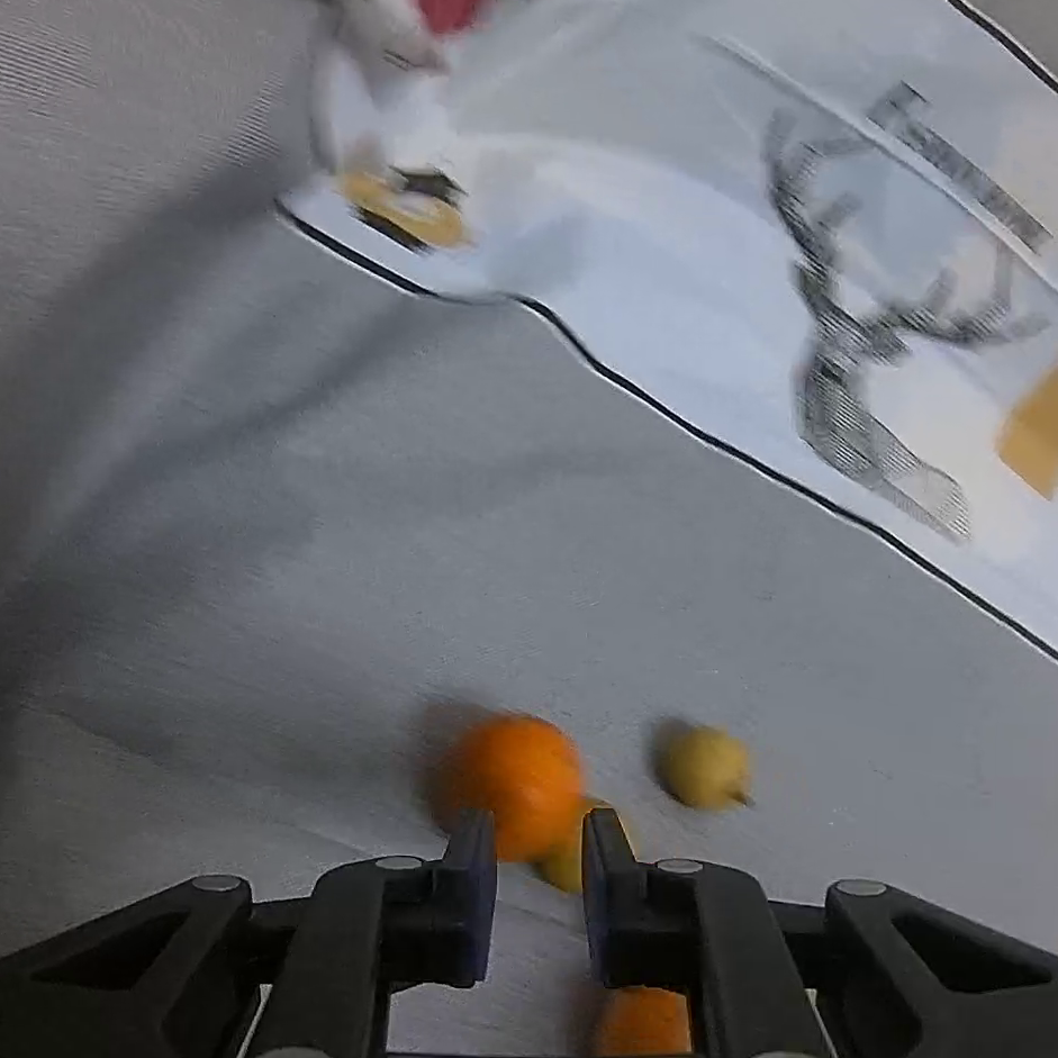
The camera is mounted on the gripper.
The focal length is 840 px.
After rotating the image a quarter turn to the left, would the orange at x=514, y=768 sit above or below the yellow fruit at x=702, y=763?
below
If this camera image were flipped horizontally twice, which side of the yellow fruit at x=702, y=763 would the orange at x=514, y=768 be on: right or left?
left
